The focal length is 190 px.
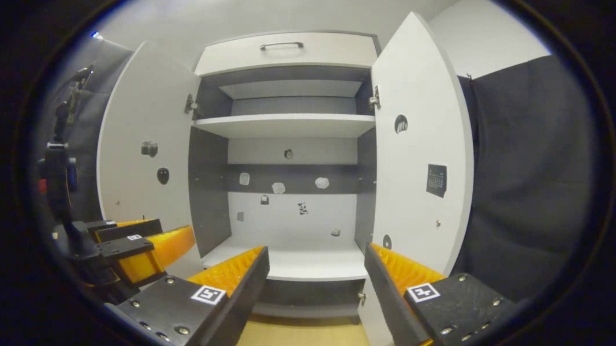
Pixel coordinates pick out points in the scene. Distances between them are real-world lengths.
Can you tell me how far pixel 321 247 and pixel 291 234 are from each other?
0.413 ft

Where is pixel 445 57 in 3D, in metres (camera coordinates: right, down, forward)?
(0.157, -0.153, 0.127)

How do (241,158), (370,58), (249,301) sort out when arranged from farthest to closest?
(241,158) > (370,58) > (249,301)

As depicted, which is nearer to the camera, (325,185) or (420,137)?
(420,137)

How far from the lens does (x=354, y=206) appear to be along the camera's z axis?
0.65 m

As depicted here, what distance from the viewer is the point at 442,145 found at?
16.7 centimetres

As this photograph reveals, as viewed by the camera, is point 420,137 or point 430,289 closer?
point 430,289

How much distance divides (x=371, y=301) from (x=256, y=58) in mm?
763

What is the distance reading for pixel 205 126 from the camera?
39.7 centimetres

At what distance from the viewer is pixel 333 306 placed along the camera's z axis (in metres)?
0.57

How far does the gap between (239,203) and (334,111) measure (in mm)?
497

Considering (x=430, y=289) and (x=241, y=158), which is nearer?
(x=430, y=289)

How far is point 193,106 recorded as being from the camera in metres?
0.37

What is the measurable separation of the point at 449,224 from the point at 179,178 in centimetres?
49.8

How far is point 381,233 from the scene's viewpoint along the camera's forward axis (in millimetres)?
352

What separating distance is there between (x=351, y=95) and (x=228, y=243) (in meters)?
0.73

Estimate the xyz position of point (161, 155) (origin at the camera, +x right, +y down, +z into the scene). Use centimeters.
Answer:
(-30.8, -4.1, 29.7)

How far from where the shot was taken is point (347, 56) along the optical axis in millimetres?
364

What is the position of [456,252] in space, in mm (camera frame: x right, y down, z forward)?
(158, 98, 133)

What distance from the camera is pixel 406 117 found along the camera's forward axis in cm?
24.9

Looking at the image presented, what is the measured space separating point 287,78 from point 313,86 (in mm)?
106

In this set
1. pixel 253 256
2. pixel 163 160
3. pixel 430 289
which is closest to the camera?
pixel 430 289

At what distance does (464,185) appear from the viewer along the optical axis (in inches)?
5.17
